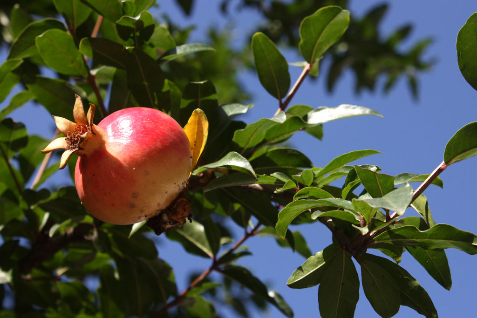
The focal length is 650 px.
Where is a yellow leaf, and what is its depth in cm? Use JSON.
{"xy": [197, 134], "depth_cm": 40.2}
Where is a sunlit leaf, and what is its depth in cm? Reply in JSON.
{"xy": [270, 65], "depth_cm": 46.8}
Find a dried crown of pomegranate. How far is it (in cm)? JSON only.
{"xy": [73, 132], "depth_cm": 36.7}
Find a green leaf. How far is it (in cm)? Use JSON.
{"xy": [303, 207], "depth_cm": 35.4}
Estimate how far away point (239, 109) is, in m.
0.431
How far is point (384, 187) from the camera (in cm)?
36.2
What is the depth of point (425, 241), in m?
0.362
